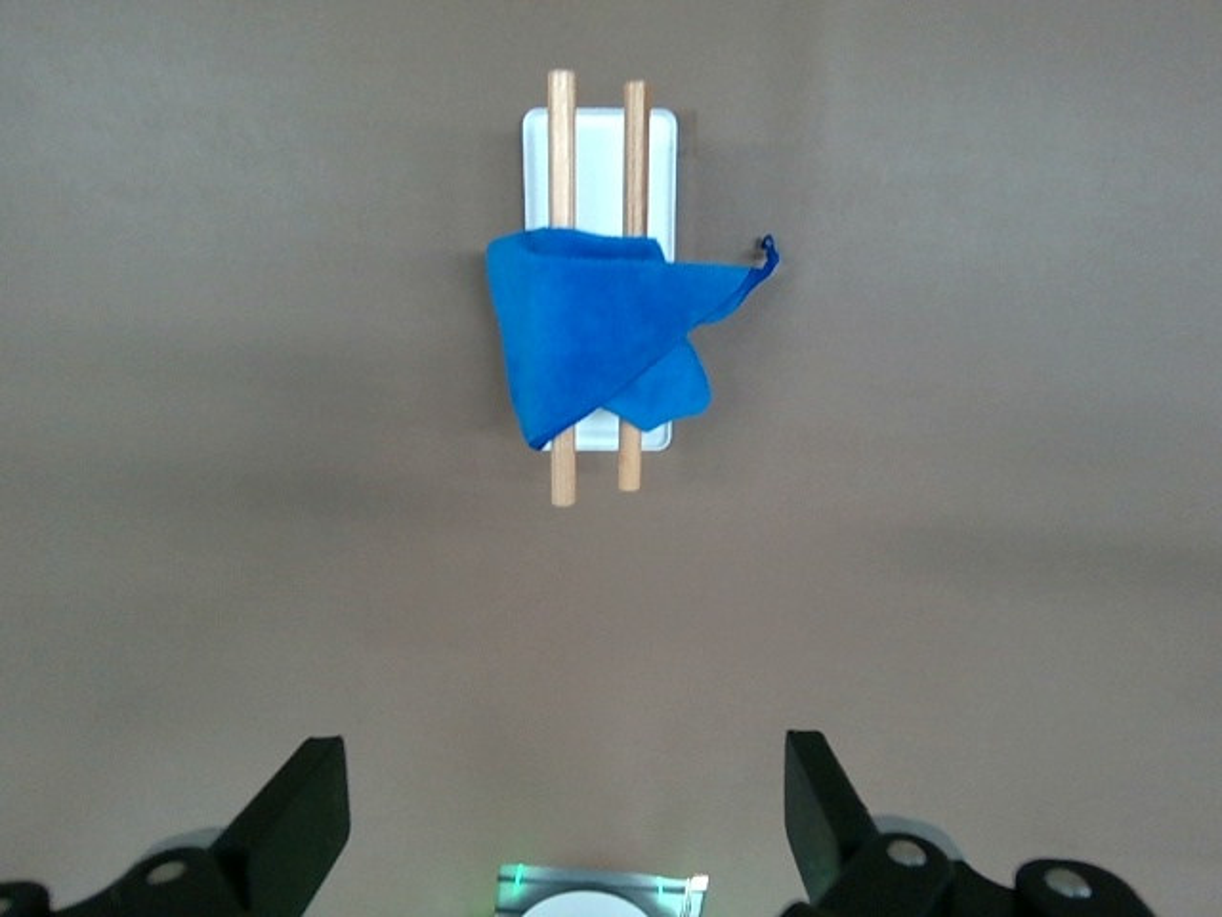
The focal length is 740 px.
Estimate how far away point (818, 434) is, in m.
0.57
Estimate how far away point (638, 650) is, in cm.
62.2
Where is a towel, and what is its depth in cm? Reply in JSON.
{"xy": [596, 314], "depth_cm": 41.1}
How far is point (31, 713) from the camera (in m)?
0.64
